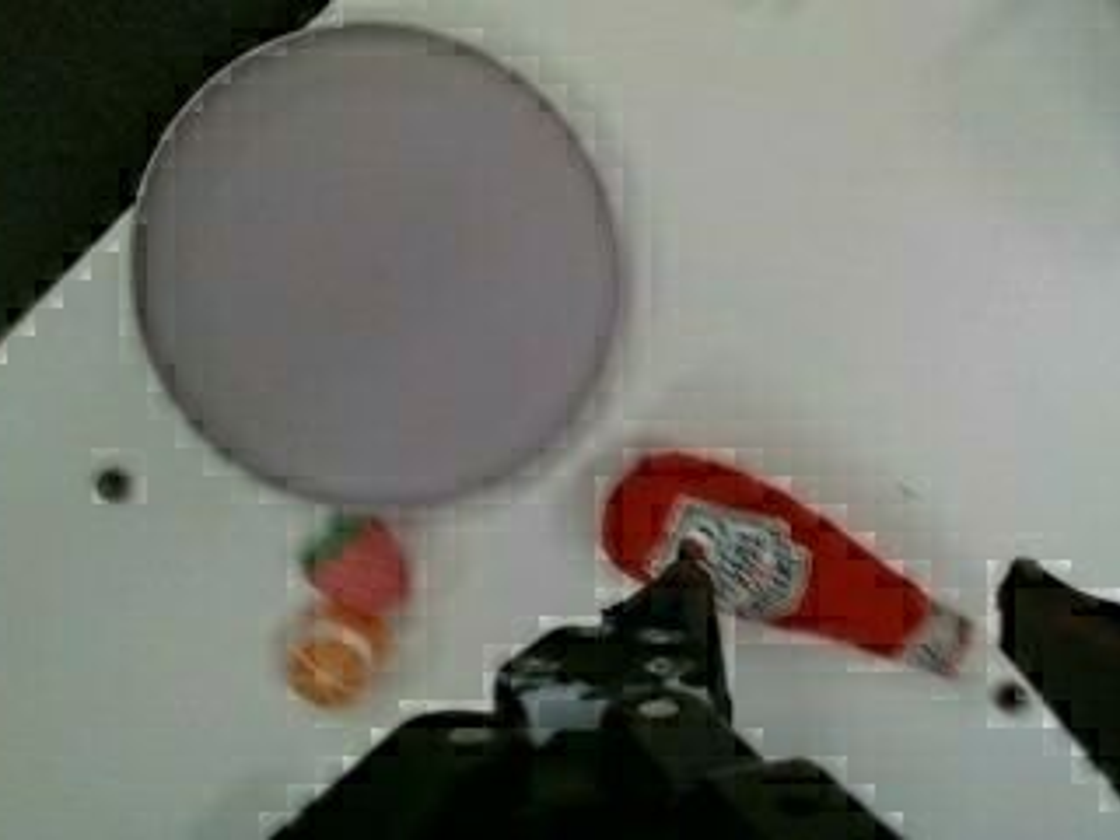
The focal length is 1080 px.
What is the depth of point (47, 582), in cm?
53.5
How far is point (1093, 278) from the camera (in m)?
0.556
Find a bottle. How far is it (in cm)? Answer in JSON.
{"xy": [782, 565], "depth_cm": 51.8}
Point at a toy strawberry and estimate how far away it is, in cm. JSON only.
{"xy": [358, 565], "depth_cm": 53.2}
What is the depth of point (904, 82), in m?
0.560
